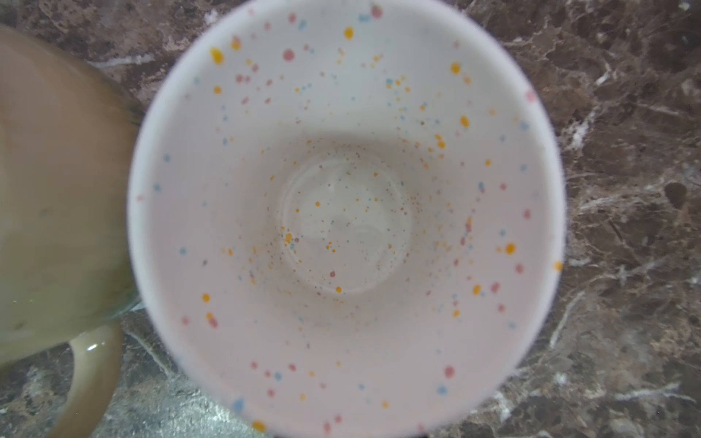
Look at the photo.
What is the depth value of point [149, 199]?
roughly 4.9 centimeters
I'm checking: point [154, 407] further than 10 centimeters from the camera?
yes
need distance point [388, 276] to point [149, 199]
roughly 10.7 centimeters
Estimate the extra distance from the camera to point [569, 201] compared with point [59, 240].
roughly 10.2 centimeters
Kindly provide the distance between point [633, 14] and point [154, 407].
roughly 38.4 centimeters
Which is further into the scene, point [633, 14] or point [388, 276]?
point [633, 14]
